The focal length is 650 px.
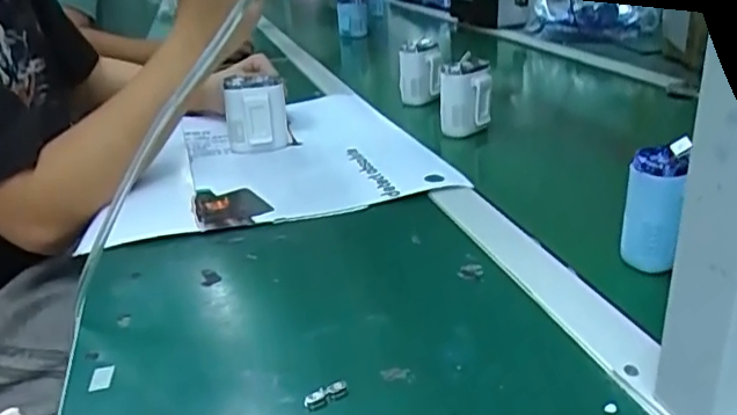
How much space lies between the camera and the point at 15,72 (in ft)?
2.702

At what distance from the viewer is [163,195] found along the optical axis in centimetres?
67.4

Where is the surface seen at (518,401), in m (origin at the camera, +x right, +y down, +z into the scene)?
(0.080, 0.103, 0.349)

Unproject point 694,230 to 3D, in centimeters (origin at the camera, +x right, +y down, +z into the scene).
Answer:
(14.5, 1.0, 29.2)

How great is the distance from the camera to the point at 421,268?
19.34 inches

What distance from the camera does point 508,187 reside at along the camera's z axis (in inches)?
58.75

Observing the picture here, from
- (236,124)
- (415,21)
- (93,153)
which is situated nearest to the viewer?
(93,153)

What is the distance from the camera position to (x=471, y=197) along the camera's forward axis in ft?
2.057

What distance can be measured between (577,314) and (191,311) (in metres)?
0.455

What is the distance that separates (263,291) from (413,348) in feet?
0.418

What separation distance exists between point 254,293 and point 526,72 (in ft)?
3.485

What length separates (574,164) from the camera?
144.1 cm

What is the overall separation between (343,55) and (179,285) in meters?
1.003

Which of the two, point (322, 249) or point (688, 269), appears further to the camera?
point (322, 249)

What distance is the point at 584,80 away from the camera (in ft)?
4.163

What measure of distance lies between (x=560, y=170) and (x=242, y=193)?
39.07 inches

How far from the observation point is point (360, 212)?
0.584 meters

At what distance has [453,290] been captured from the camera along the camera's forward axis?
0.461 metres

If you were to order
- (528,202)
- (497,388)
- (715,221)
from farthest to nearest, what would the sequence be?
(528,202), (497,388), (715,221)

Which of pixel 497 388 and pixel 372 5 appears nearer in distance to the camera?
pixel 497 388

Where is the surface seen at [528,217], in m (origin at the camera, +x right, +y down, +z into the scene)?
(0.372, 0.023, 1.519)

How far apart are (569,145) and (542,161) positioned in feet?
0.235
